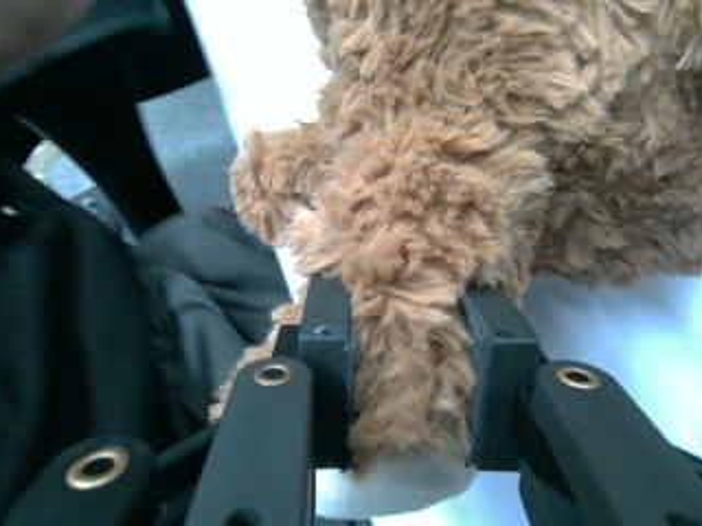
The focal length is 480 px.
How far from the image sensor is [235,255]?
369 millimetres

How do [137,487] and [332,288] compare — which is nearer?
[137,487]

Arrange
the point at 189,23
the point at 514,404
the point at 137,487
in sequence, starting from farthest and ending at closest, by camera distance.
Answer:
the point at 189,23 > the point at 514,404 > the point at 137,487

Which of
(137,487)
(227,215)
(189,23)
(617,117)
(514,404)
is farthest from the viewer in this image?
(189,23)

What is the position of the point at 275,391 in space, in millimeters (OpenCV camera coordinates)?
(-10, 17, 65)

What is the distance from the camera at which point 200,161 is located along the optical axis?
140.9 centimetres

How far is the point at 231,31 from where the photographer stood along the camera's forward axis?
1.264 feet

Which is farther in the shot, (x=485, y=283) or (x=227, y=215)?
(x=227, y=215)

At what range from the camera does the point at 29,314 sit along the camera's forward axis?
230 mm

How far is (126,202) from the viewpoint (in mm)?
521

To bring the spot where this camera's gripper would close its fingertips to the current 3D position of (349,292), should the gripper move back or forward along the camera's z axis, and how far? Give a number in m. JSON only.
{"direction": "back", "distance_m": 0.026}

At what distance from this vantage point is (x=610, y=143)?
0.308 feet

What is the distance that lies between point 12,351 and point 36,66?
0.875 feet

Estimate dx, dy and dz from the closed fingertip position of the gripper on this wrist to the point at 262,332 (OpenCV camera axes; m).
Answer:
(-0.074, 0.045, 0.240)

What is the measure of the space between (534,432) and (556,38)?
7.0cm

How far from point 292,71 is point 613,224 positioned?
0.858 feet

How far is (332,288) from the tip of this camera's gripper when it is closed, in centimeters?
2.8

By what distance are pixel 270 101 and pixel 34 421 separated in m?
0.228

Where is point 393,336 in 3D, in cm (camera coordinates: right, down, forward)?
(0.7, 1.2, 8.1)

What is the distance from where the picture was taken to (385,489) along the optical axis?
81mm

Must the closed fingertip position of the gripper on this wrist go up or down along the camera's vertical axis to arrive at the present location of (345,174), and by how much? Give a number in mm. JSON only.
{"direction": "up", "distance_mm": 24}

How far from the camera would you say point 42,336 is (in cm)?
22.7

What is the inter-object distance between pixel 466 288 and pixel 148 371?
225 mm

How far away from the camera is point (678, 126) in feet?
0.312

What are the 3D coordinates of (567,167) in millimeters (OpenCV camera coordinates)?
(45, -20, 99)

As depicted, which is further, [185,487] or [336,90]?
[336,90]

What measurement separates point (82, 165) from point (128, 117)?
0.074 m
